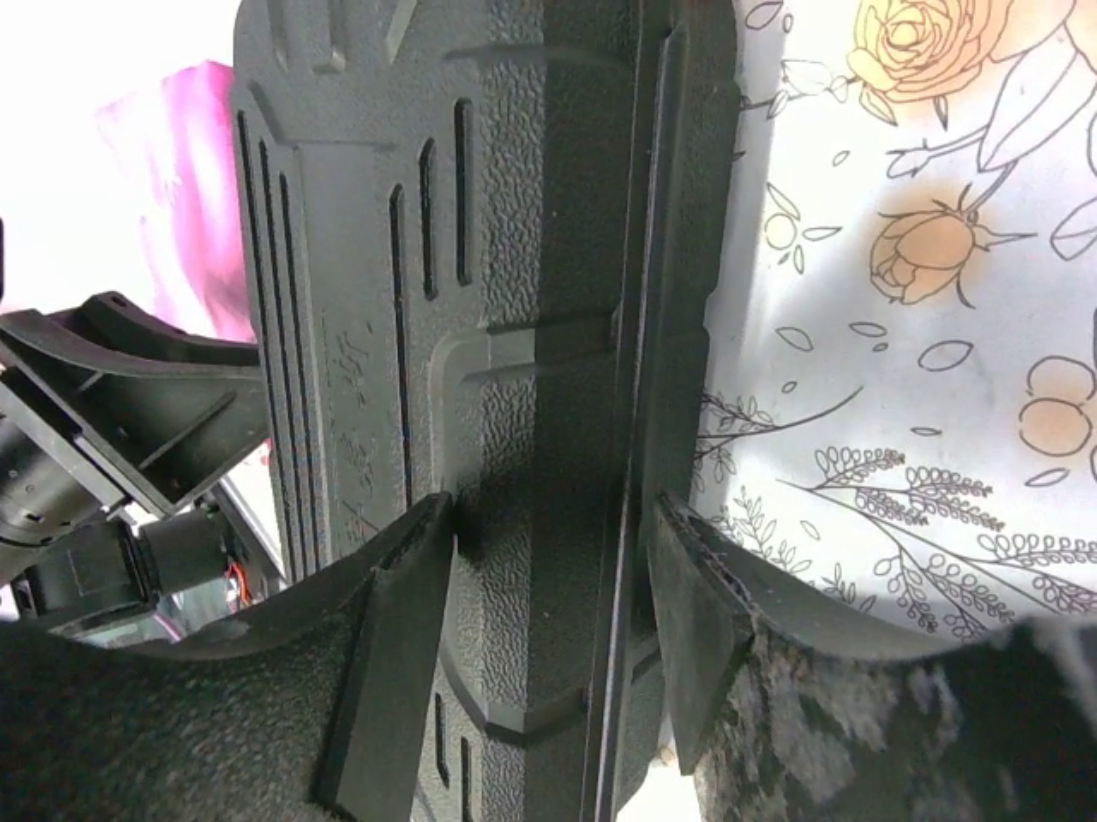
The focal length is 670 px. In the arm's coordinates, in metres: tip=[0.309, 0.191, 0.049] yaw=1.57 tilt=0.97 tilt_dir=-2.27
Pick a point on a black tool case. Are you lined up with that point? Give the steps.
Black tool case: pixel (485, 180)
Going straight down, the gripper lands at: (551, 502)
Gap right in the picture ≈ 0.004 m
Gap up in the picture ≈ 0.067 m
Picture right, in the arm's axes = (cos(yaw), sin(yaw)) = (cos(1.57), sin(1.57)) = (0.001, 1.000)
Picture up, in the arm's axes = (-sin(yaw), cos(yaw)) = (-1.000, 0.001)
Move = gap right × picture right + gap up × picture up = 0.004 × (0.001, 1.000) + 0.067 × (-1.000, 0.001) = (-0.067, 0.004) m
New position = tip + move = (0.309, 0.191) + (-0.067, 0.004) = (0.242, 0.195) m
Distance to move = √((-0.067)² + 0.004²) = 0.067 m
Lined up (within 0.02 m)? 0.067 ≥ 0.02, so no
